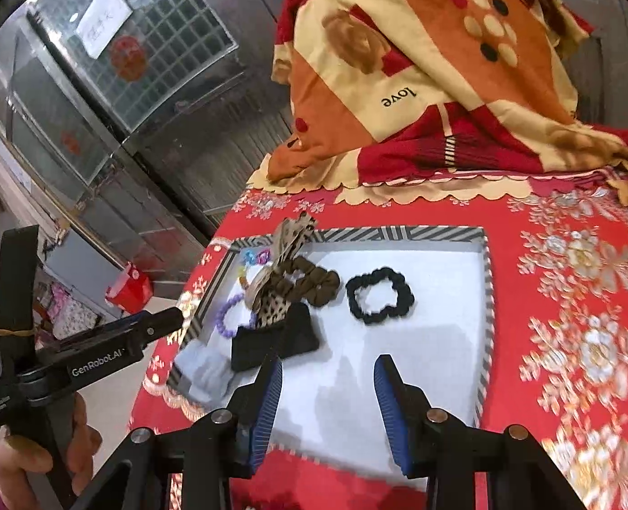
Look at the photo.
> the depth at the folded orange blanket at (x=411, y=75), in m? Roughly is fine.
It's about 0.37 m away.
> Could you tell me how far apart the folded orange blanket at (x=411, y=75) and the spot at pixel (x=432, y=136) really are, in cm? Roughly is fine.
My estimate is 11 cm.
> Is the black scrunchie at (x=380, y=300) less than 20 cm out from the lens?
nope
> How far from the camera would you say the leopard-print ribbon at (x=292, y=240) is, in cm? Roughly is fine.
Its depth is about 32 cm.
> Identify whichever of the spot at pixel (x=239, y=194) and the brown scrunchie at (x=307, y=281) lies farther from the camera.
Looks like the spot at pixel (x=239, y=194).
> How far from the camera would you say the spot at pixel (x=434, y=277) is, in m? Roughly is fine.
The depth is 0.26 m.
